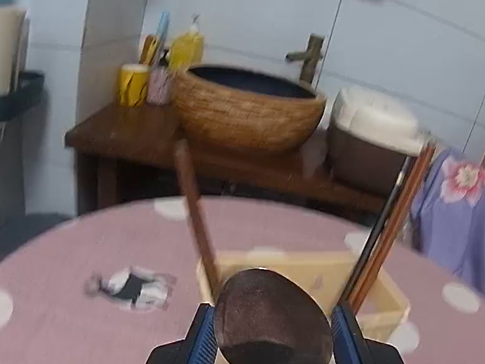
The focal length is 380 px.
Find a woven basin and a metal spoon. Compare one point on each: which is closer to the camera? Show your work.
Woven basin: pixel (234, 108), depth: about 76.3 cm
Metal spoon: pixel (272, 332), depth: about 11.2 cm
Depths: 11.2 < 76.3
Closer: metal spoon
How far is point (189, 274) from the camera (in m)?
0.46
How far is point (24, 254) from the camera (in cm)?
40.1
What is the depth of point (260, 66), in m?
1.12
